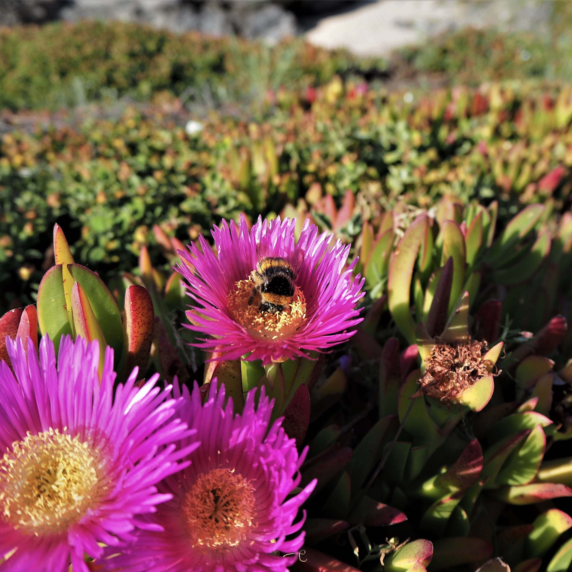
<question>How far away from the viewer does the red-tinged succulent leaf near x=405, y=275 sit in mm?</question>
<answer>260 mm.</answer>
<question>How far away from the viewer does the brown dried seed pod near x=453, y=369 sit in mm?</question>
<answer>224 mm.</answer>
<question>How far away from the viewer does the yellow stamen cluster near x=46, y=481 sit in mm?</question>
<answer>169 mm.</answer>
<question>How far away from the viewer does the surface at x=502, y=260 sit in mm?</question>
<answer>316 mm.</answer>
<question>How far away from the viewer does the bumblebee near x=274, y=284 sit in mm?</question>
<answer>197 mm.</answer>
